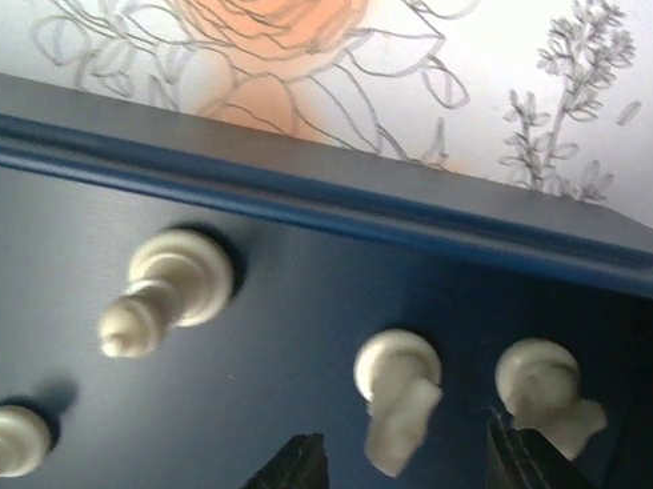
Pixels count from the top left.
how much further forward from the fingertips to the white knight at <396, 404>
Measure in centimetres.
0.8 centimeters.
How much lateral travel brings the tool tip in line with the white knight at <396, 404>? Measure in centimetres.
0.4 centimeters left.
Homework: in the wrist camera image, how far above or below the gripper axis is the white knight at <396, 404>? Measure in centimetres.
0.6 centimeters up.
